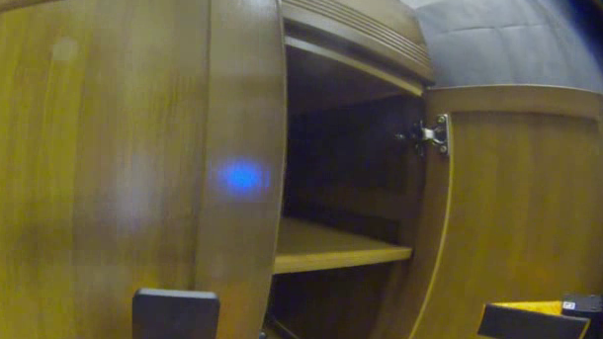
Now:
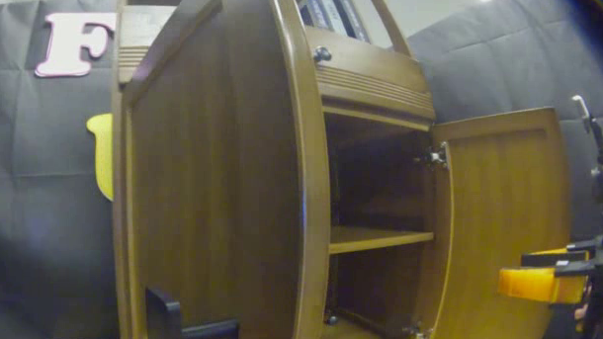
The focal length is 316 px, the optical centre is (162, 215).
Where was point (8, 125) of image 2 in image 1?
out of view
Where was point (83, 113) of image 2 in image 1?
out of view
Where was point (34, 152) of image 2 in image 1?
out of view
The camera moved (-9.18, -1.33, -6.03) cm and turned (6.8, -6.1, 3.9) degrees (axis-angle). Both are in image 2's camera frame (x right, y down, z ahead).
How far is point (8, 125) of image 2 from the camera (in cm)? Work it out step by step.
In image 1: out of view, so can't triangulate
Estimated depth: about 86.9 cm
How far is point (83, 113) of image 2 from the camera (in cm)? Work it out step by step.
In image 1: out of view, so can't triangulate
Estimated depth: about 92.5 cm
